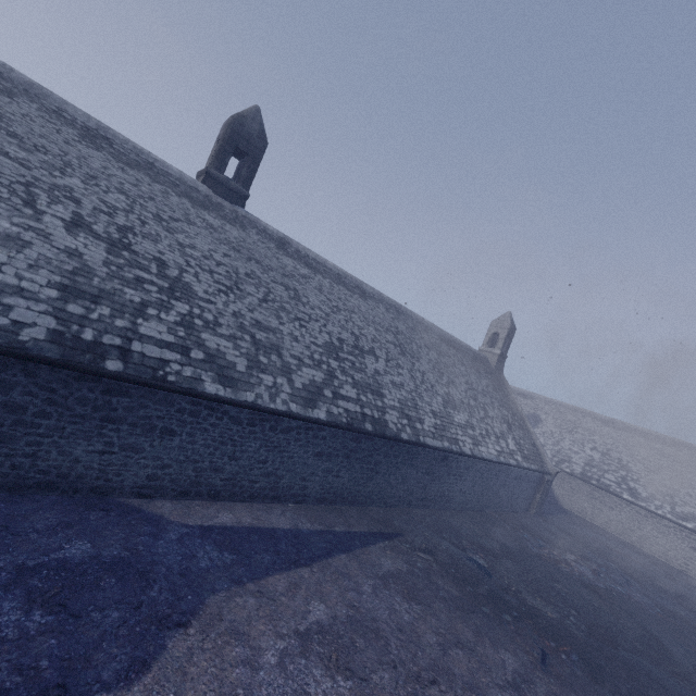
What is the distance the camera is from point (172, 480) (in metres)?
8.75

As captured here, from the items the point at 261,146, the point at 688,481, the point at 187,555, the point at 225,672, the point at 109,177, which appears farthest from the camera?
the point at 688,481

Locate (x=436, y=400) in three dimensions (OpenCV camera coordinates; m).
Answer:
(4.38, 2.61, 17.20)

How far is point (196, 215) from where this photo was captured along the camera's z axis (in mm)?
12484

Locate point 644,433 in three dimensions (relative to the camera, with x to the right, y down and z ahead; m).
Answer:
(27.16, 7.82, 31.89)

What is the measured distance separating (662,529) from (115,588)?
33.7 m

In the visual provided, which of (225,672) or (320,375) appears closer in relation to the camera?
(225,672)

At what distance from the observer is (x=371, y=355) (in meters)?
15.3

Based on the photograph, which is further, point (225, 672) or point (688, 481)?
point (688, 481)

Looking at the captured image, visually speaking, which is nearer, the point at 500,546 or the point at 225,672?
the point at 225,672

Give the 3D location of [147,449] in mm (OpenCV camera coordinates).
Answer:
(-4752, 2408, 8242)

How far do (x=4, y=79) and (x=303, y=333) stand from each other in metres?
11.1

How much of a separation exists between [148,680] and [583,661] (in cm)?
1045

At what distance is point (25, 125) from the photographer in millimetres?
9391

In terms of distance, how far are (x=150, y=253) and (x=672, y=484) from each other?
37.6m

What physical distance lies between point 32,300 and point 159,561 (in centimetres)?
578

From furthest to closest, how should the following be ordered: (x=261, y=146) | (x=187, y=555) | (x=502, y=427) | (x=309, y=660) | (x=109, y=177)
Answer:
(x=502, y=427) → (x=261, y=146) → (x=109, y=177) → (x=187, y=555) → (x=309, y=660)

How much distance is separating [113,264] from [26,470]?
16.2ft

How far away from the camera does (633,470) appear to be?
94.2ft

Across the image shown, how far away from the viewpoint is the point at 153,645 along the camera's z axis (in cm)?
517

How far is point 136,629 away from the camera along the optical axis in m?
5.30

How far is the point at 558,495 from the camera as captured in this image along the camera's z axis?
30.0 m

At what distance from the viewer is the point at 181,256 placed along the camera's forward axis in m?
10.7
